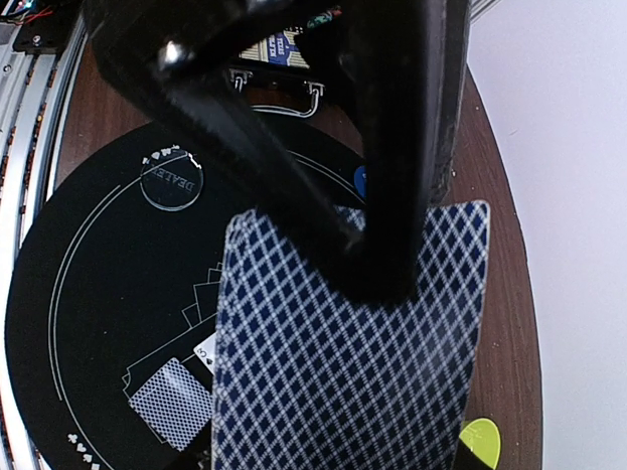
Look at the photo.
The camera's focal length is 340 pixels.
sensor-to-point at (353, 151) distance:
412 millimetres.
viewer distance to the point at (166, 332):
273 millimetres.
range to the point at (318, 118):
406 millimetres.
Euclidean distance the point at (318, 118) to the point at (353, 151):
60 millimetres.
